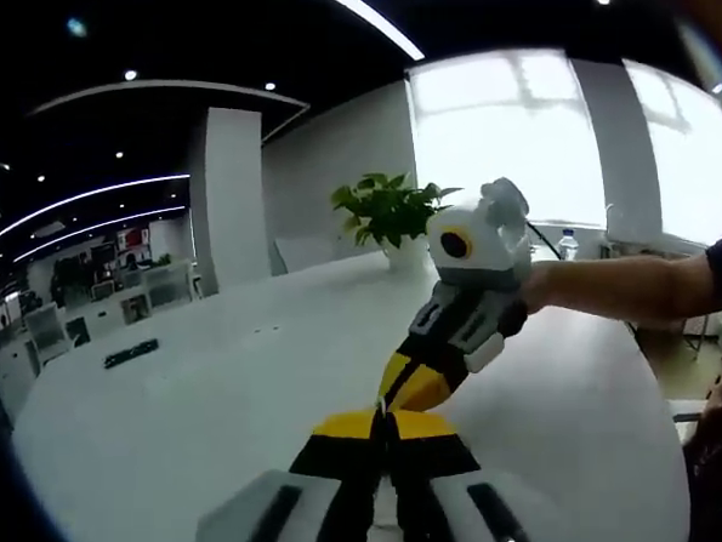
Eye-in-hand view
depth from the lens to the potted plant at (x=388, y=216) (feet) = 2.6
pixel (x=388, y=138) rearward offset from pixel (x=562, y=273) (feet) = 7.1
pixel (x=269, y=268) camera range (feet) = 9.4
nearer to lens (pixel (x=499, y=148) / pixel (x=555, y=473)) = pixel (x=555, y=473)
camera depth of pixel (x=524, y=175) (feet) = 5.6
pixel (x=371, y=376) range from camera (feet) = 0.9
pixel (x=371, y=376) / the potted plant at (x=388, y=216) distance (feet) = 2.0
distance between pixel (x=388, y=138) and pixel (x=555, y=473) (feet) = 8.9
